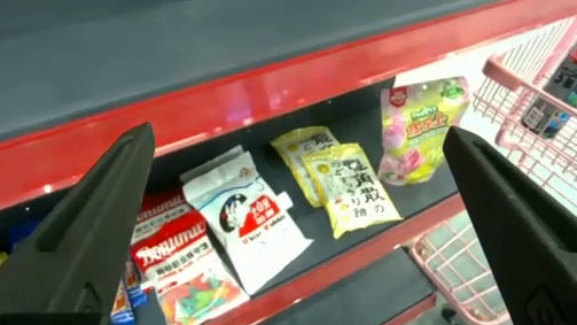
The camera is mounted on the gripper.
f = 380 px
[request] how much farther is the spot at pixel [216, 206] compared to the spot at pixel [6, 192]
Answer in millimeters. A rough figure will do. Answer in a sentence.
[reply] It's 406 mm deeper.
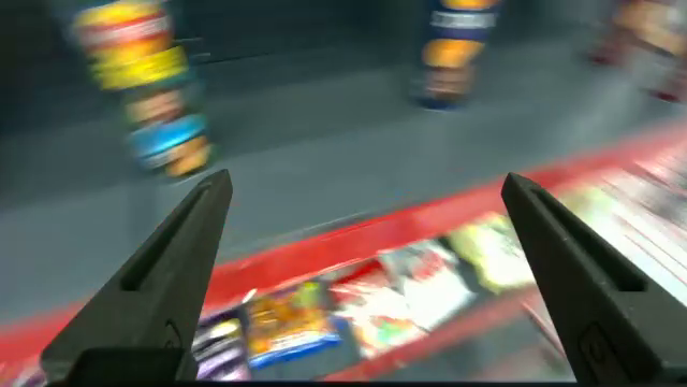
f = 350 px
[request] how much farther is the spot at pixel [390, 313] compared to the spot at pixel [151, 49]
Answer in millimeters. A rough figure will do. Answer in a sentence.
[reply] It's 375 mm deeper.
